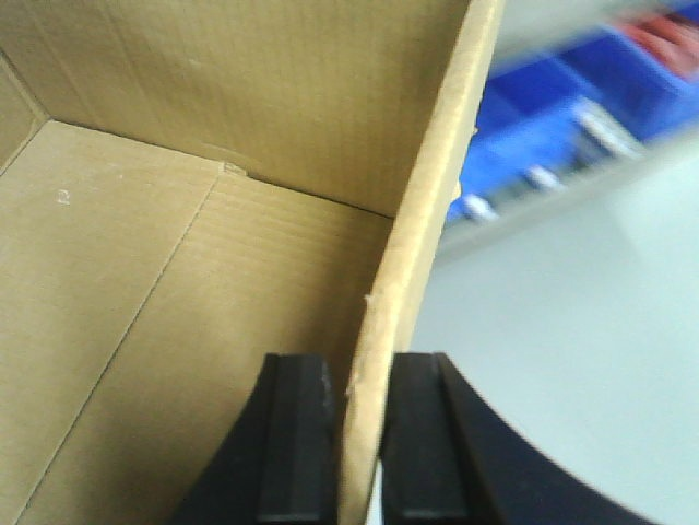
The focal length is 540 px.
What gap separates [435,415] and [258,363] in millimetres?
211

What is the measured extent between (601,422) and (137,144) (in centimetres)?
94.3

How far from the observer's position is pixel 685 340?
1037mm

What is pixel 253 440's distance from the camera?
8.4 cm

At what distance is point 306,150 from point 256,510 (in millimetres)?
263

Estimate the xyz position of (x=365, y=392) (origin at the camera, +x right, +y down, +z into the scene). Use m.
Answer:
(0.003, 0.025, 0.094)

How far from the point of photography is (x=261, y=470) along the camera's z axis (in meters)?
0.078

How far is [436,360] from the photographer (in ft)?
0.339

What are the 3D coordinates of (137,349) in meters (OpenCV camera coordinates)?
(-0.118, 0.058, 0.304)

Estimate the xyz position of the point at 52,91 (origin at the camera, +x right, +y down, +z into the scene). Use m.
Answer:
(-0.192, -0.100, 0.355)

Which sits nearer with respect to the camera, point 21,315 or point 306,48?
point 306,48

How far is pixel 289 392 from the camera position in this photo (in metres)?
0.094

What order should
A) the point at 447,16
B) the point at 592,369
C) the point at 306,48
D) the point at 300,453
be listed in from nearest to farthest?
the point at 300,453 < the point at 447,16 < the point at 306,48 < the point at 592,369

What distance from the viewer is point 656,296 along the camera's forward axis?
3.446 feet

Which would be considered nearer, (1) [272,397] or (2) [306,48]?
(1) [272,397]

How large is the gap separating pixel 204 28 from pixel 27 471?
0.235m

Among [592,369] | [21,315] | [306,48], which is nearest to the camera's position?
[306,48]

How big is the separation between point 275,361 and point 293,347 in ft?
0.631

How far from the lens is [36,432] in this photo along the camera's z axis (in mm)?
280

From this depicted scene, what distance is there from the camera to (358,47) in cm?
23.8

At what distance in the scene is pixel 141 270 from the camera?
0.327m

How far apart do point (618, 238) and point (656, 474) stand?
0.454 metres

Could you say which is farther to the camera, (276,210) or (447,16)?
(276,210)
